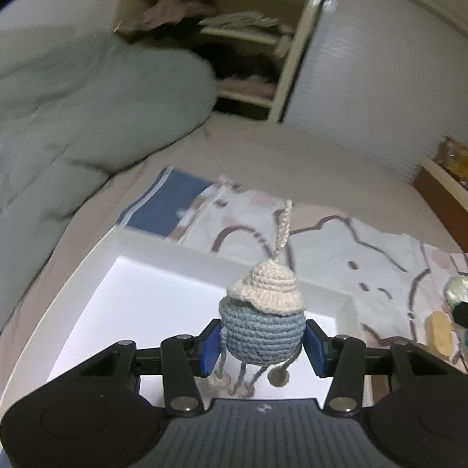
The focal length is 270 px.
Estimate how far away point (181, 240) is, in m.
0.367
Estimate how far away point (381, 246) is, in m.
0.519
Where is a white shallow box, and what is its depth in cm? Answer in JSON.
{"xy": [143, 288], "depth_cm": 29.8}
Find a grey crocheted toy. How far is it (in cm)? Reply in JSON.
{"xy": [261, 311], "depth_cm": 12.9}
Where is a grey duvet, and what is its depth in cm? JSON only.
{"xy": [63, 121], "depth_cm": 32.9}
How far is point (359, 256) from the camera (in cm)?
46.5
